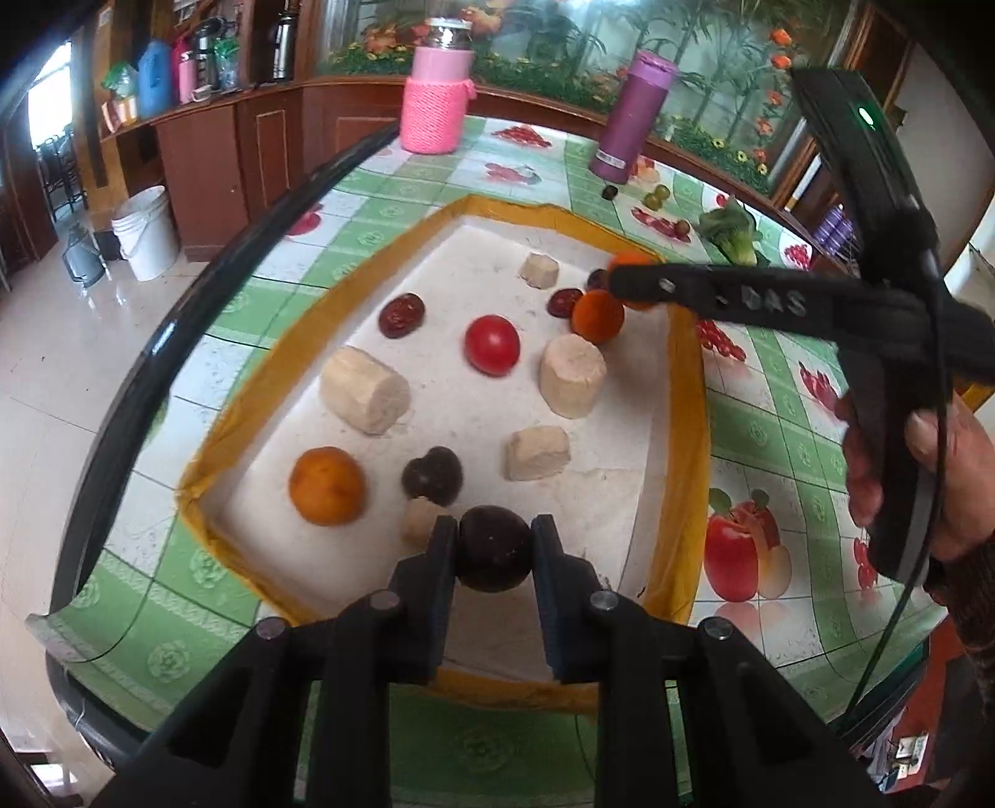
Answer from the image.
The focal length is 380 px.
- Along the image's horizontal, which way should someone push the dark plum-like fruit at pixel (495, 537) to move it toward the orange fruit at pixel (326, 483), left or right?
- left
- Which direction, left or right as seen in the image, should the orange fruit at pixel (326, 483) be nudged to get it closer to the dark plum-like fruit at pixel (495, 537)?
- right
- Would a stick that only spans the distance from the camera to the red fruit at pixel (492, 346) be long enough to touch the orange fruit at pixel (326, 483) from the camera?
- yes
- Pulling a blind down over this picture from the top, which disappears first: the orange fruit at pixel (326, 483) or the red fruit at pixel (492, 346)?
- the red fruit
